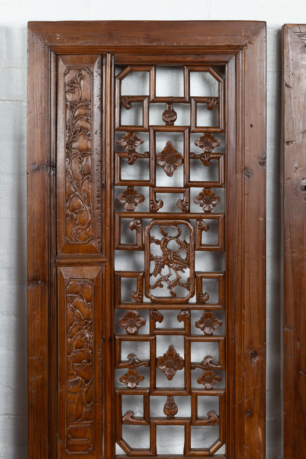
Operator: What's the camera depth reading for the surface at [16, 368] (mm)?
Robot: 1031 mm
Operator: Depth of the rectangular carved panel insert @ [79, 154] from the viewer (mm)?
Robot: 987 mm
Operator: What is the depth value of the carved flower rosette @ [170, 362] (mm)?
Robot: 998 mm
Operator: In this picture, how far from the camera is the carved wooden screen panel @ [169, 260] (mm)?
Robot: 996 mm
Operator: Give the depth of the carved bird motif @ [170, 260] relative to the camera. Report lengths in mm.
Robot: 997 mm
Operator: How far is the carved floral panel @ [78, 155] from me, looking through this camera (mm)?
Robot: 987 mm
